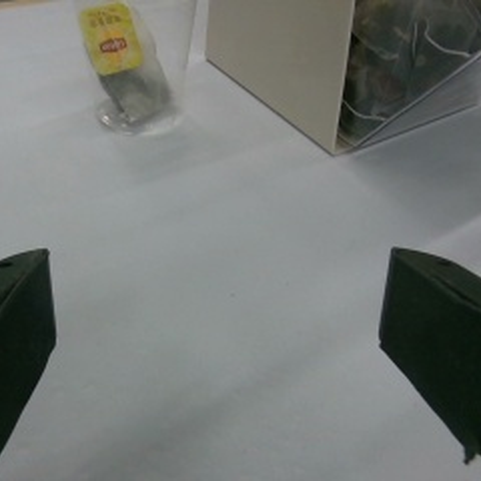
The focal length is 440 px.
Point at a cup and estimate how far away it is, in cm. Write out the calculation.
Pixel: (135, 31)
Edges: (91, 67), (187, 67)
Apparent size = 187 − 91 = 96 px
True size ≈ 4.7 cm
Distance = focal length × true size / apparent size = 440 × 4.7 / 96 = 21.5 cm
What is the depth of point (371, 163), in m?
0.231
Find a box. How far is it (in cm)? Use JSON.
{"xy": [363, 67], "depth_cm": 20.4}
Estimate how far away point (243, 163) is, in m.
0.224
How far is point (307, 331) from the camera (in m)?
0.161
